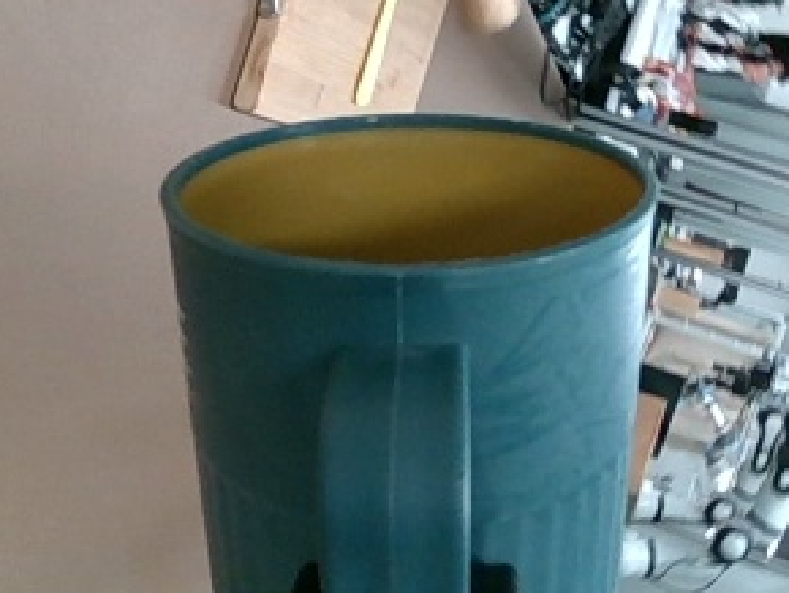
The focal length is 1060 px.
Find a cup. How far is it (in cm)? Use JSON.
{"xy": [412, 292], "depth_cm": 14.0}
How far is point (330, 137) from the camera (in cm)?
20.3
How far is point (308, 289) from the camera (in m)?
0.141
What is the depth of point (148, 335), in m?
0.667
